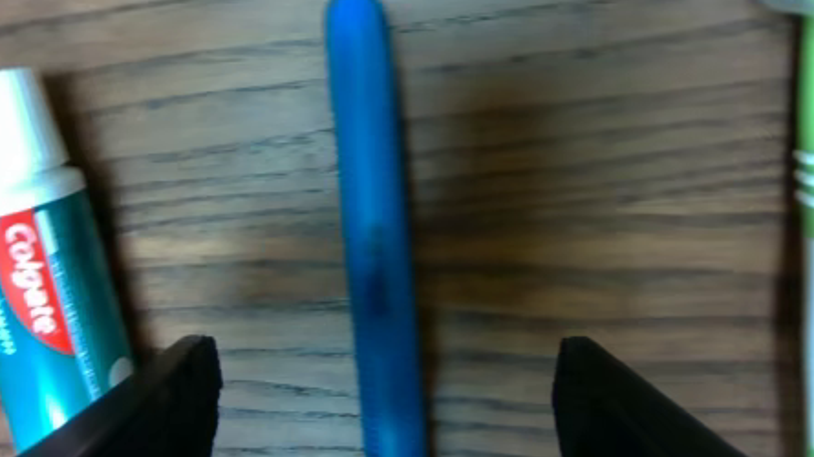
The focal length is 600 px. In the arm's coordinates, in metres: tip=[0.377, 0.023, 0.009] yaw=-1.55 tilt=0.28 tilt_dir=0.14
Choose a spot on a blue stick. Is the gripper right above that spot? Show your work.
Blue stick: at (368, 194)
Going straight down, the gripper lands at: (377, 353)
Offset right in the picture ≈ -0.001 m
Offset up in the picture ≈ 0.027 m
Picture right, in the arm's axes = (cos(yaw), sin(yaw)) = (cos(-1.55), sin(-1.55)) = (0.021, -1.000)
Picture up, in the arm's axes = (-sin(yaw), cos(yaw)) = (1.000, 0.021)
Move = offset right × picture right + offset up × picture up = -0.001 × (0.021, -1.000) + 0.027 × (1.000, 0.021) = (0.027, 0.002) m
Target = tip + move = (0.377, 0.023) + (0.027, 0.002) = (0.404, 0.025) m
Distance to move = √(0.027² + 0.002²) = 0.027 m
Lined up (within 0.02 m)? 0.027 ≥ 0.02, so no
